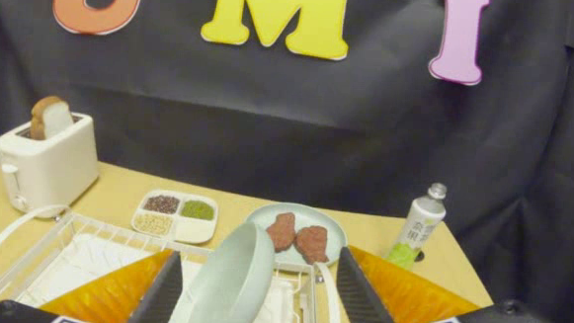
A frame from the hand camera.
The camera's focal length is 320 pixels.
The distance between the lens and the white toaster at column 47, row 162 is 421mm.
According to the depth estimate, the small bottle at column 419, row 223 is 475mm from the camera.
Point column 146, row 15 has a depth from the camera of 626mm.
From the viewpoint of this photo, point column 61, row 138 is 456mm away.
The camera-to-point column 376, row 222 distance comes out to 702mm.
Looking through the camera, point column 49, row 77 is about 662mm away.
